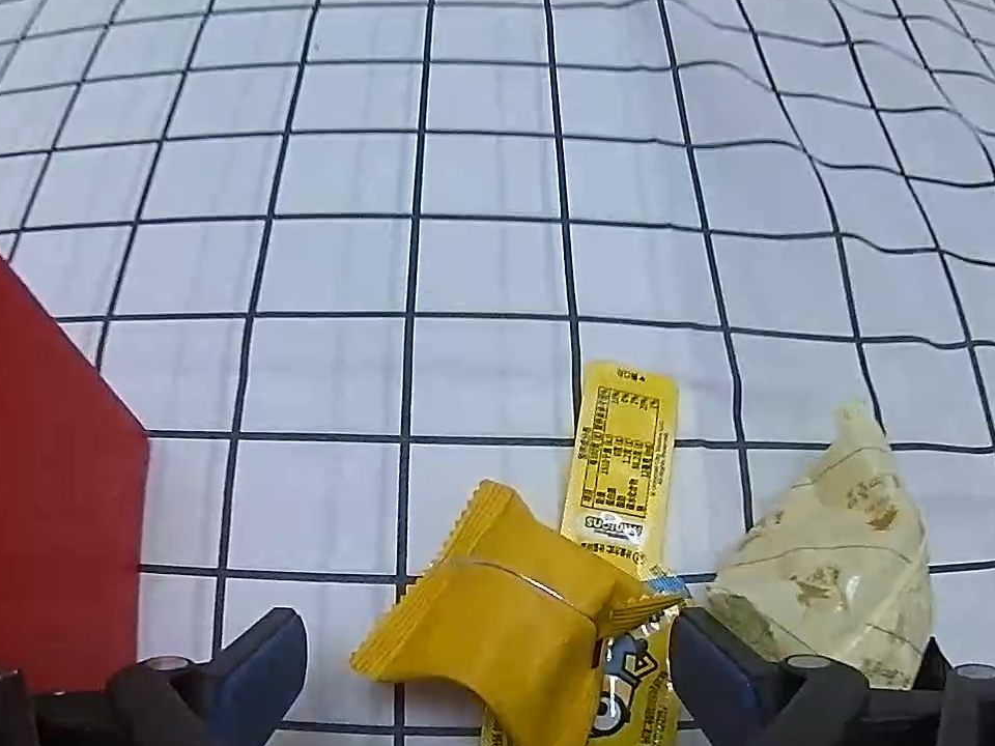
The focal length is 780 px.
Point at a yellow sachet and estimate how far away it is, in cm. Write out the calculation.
Location: (512, 613)
Opposite edges: (425, 574), (600, 686)
Apparent size = sqrt((600 - 425)^2 + (686 - 574)^2) = 208 px
Real size: about 4.6 cm
Depth = focal length * real size / apparent size = 780 * 4.6 / 208 = 17.2 cm
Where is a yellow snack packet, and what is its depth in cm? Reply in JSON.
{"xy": [628, 412], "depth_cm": 20.1}
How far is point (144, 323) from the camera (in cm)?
21.6
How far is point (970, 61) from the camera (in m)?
0.294
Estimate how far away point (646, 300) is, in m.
0.228
